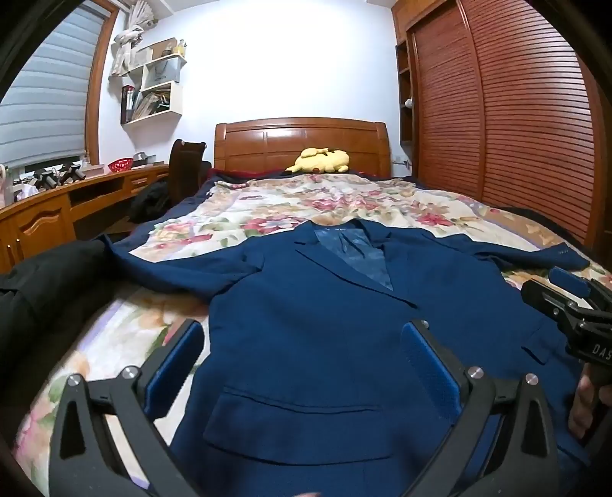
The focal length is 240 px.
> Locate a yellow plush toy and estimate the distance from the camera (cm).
x=321, y=161, 161 centimetres
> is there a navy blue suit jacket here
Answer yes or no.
Yes.
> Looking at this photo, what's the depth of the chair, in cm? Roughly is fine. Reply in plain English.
Maybe 124 centimetres.
